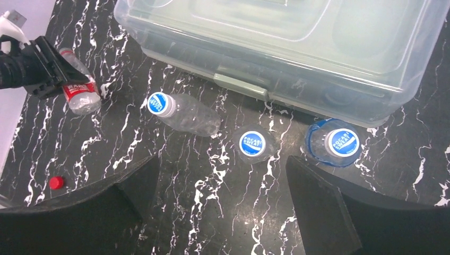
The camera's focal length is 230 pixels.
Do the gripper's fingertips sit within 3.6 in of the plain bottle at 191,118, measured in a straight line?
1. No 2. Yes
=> 1
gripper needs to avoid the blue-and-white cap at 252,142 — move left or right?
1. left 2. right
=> 1
